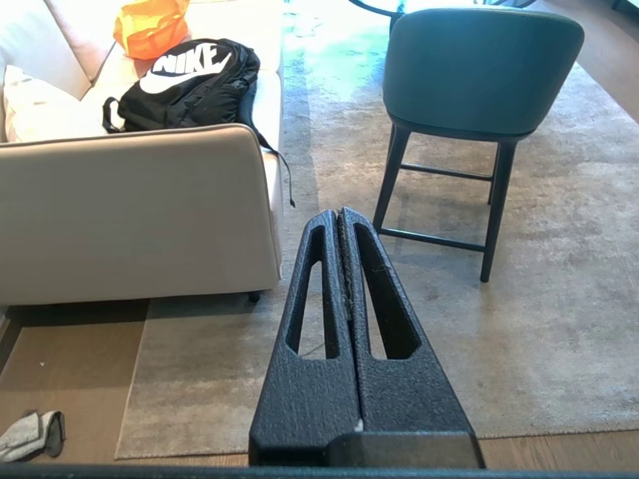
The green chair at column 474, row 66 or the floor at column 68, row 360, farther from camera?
The floor.
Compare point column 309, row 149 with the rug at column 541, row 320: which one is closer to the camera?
The rug at column 541, row 320.
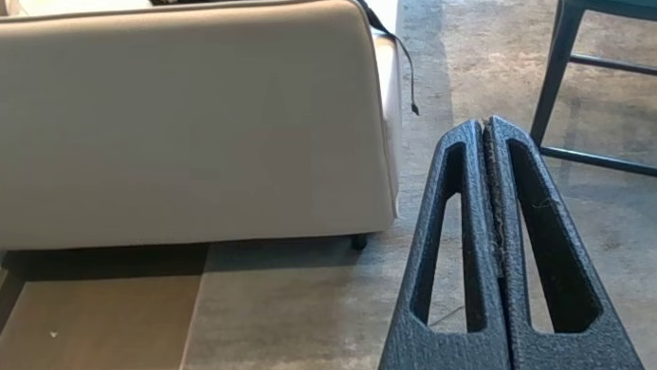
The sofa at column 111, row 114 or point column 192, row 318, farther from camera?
Point column 192, row 318.
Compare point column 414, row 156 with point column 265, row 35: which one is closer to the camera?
Point column 265, row 35.
